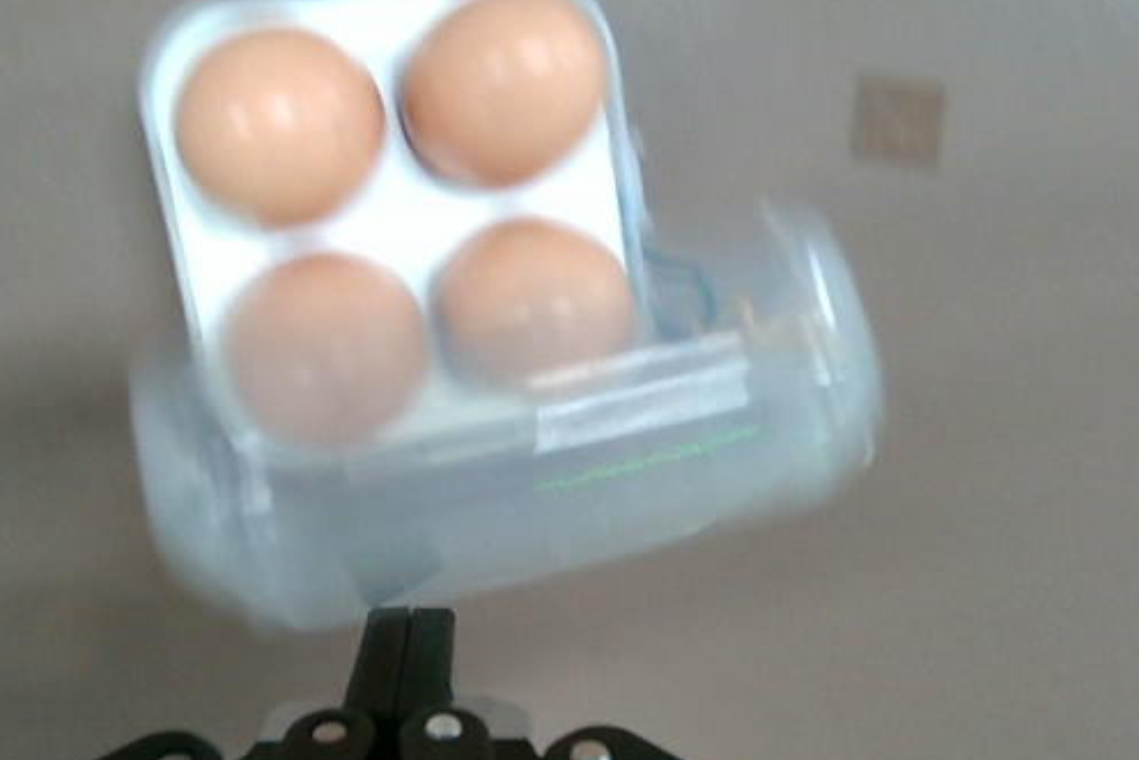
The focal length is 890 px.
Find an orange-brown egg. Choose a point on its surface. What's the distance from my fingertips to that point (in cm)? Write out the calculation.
Where the fingertips would meet: pixel (410, 660), depth: about 16.4 cm
Orange-brown egg: pixel (324, 336), depth: about 18.1 cm
Forward = object depth - fingertip depth = 18.1 - 16.4 = 1.7 cm
Right of the fingertips: about -1.8 cm
Down from the fingertips: about -6.0 cm
Total distance = sqrt(forward^2 + right^2 + down^2) = sqrt(1.7^2 + (-1.8)^2 + (-6.0)^2) = 6.5 cm
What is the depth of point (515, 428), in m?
0.192
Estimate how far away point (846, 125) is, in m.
0.247
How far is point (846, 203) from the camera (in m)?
0.250
